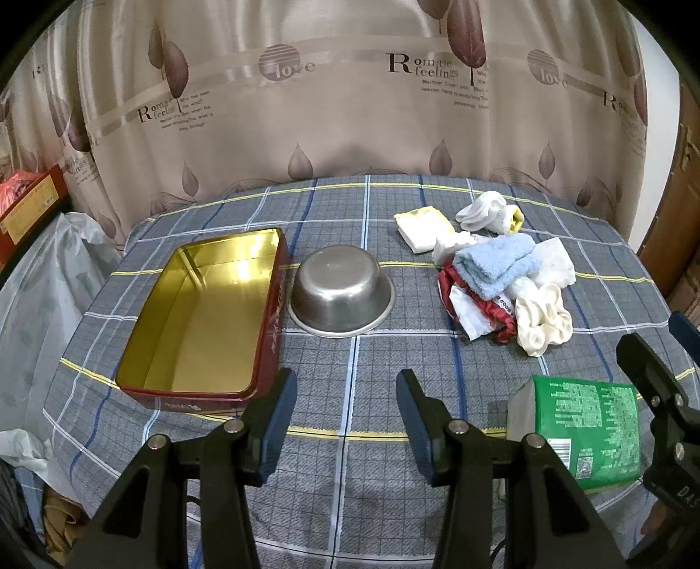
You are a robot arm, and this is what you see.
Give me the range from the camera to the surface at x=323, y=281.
28.1 cm
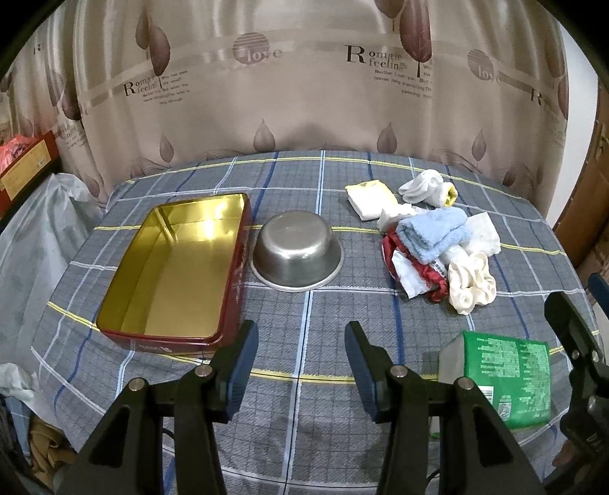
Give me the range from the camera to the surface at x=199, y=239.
34.5 cm
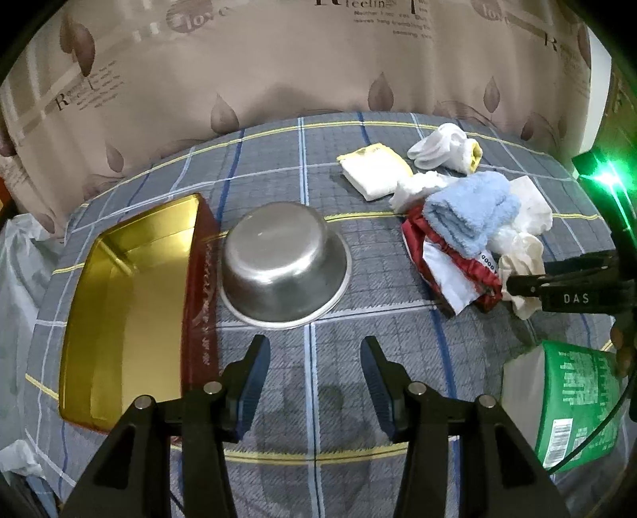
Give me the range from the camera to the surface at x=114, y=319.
20.9 cm
